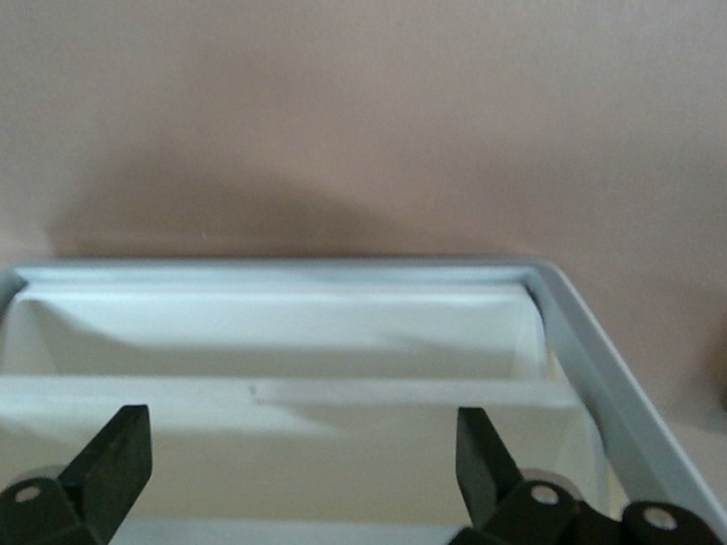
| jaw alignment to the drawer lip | right: 102 mm, down: 2 mm |
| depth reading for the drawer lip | 150 mm |
